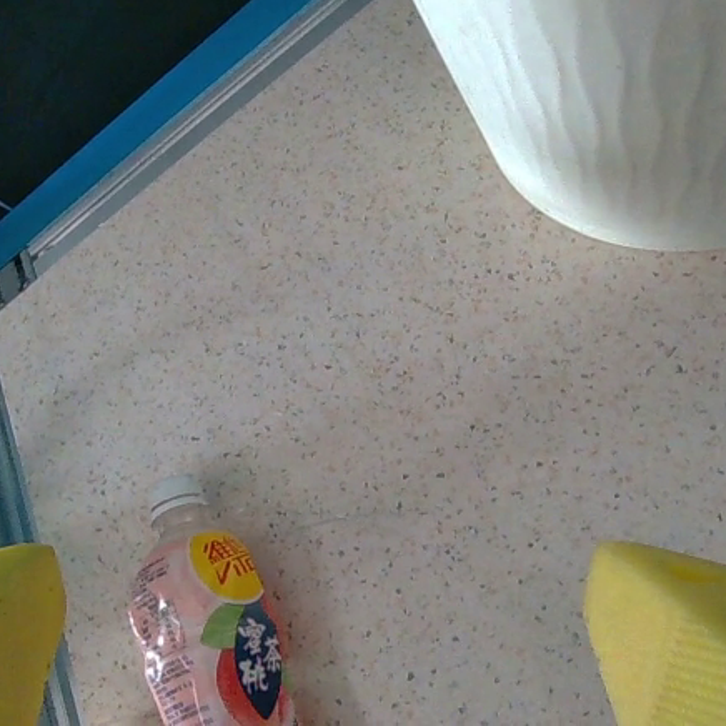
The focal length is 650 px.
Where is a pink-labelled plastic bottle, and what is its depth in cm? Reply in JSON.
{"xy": [200, 610], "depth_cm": 30.2}
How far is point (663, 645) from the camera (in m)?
0.074
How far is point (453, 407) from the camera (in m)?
0.345
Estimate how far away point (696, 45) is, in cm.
18.7
